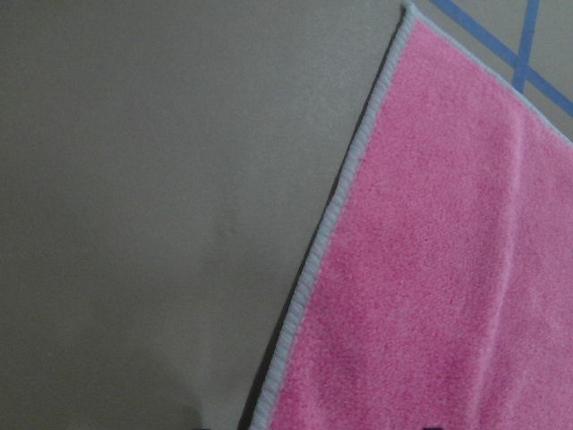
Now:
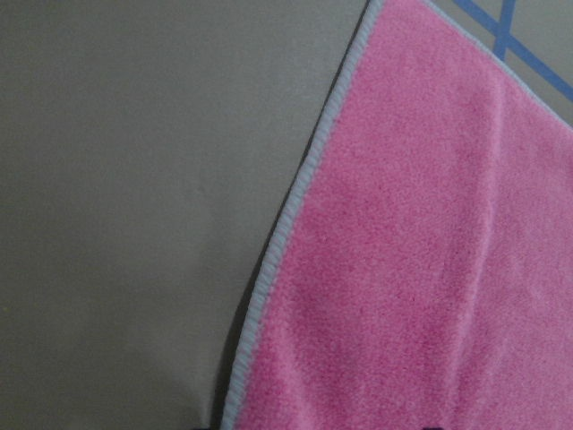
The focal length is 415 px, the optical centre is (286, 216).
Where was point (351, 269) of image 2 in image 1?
[376, 306]
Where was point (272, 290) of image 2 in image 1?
[299, 330]
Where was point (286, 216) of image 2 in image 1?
[313, 255]
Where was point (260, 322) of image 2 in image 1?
[287, 361]
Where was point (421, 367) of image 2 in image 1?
[443, 402]
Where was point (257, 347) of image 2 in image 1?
[283, 386]
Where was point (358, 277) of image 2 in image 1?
[383, 314]
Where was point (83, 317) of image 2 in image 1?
[122, 360]
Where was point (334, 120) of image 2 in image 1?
[360, 159]
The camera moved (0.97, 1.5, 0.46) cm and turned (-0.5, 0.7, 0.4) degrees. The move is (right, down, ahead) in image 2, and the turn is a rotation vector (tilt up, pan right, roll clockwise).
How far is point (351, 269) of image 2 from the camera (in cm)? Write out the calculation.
Same point in image 1: (376, 306)
Lens distortion: small
Corrected for the turn = (376, 306) rotated by (0.5, -0.7, -0.4) degrees = (371, 301)
Disparity in y = 301 - 269 = 32 px
Pixels from centre = 301 - 216 = 85 px
Depth = (focal length * move down - pixels from centre * move ahead) / disparity = (415 * 1.5 - 85 * 0.46) / 32 = (622.5 - 39.1) / 32 = 583.4 / 32 = 18.2 cm
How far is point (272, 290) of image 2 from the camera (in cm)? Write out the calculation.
Same point in image 1: (299, 330)
Lens distortion: small
Corrected for the turn = (299, 330) rotated by (0.5, -0.7, -0.4) degrees = (295, 326)
Disparity in y = 326 - 290 = 36 px
Pixels from centre = 326 - 216 = 110 px
Depth = (focal length * move down - pixels from centre * move ahead) / disparity = (415 * 1.5 - 110 * 0.46) / 36 = (622.5 - 50.6) / 36 = 571.9 / 36 = 15.9 cm
